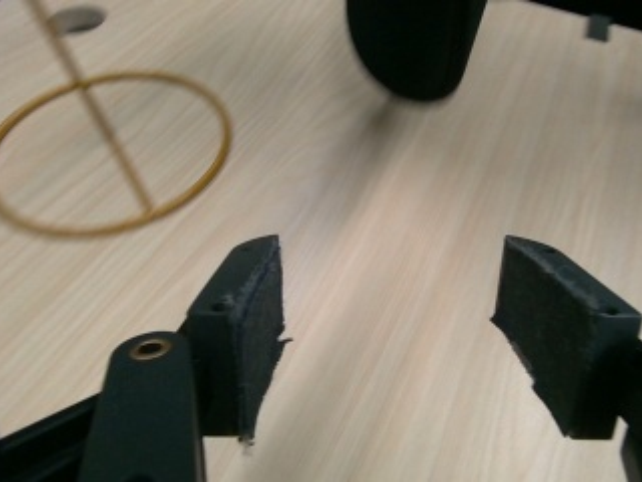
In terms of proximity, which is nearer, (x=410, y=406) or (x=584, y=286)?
(x=584, y=286)

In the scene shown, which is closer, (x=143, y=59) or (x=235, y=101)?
(x=235, y=101)

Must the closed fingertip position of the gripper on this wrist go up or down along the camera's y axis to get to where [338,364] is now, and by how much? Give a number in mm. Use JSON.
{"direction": "down", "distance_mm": 55}

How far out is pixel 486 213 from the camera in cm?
27.6

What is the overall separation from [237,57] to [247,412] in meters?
0.36

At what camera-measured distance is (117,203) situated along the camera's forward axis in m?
0.28

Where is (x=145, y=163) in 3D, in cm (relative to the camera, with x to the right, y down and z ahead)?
(-11.9, -5.2, 30.5)

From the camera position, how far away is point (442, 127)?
322mm

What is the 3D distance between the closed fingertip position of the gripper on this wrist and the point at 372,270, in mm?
142

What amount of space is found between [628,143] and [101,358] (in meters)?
0.38

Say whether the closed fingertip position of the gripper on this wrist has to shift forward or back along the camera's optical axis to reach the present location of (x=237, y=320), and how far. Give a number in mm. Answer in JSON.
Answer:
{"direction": "back", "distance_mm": 40}

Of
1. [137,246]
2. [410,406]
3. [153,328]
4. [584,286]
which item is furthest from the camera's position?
[137,246]

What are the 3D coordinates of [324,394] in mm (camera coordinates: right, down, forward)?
(2, 75, 214)

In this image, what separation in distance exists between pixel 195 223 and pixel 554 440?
22.9 centimetres

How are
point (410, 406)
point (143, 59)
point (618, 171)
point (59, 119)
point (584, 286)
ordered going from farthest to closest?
point (143, 59) > point (59, 119) > point (618, 171) > point (410, 406) > point (584, 286)

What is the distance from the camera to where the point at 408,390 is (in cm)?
21.4

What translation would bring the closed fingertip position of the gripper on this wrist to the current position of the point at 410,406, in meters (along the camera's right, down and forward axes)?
(0.026, 0.073, 0.097)

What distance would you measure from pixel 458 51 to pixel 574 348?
0.25 meters

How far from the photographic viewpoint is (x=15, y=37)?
392mm

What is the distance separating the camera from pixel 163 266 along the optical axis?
0.845ft

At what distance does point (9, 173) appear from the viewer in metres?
0.30

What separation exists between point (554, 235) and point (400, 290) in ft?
0.36

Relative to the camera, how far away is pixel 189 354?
0.07 m

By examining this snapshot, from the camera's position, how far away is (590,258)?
25.5cm

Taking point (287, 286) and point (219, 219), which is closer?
point (287, 286)

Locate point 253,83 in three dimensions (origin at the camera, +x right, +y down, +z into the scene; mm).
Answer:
(-53, -127, 354)

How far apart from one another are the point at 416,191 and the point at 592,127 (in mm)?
161
